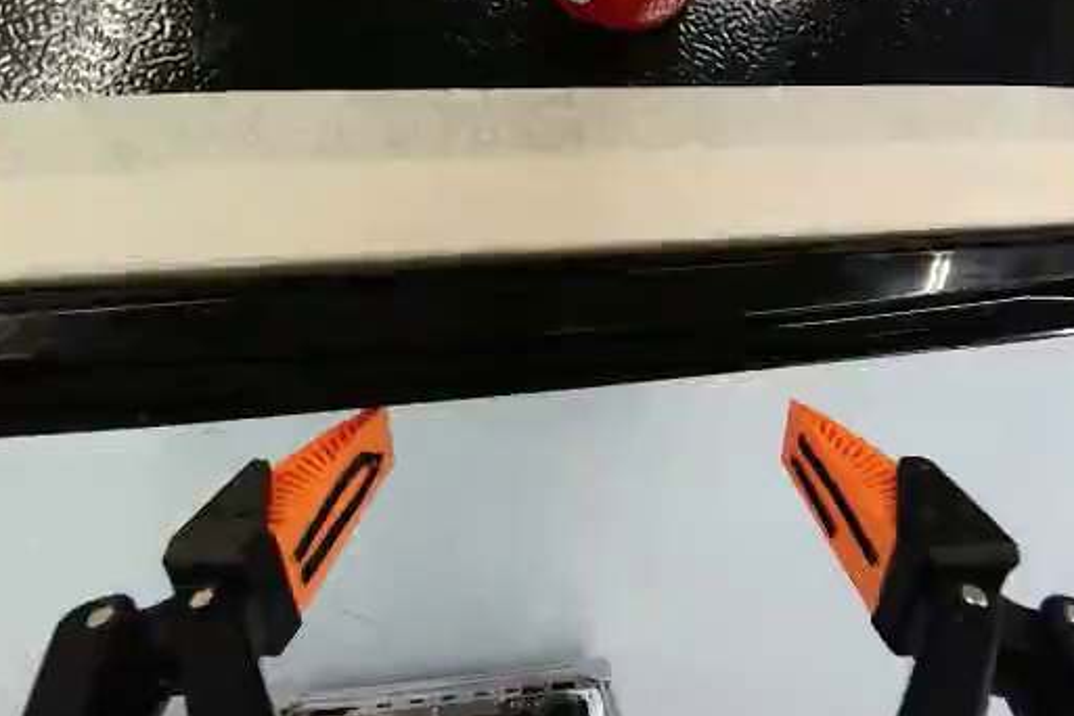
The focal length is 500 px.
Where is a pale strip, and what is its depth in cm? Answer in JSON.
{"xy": [241, 181], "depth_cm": 14.1}
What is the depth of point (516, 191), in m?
0.151
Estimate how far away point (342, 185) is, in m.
0.144
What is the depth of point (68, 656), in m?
0.092
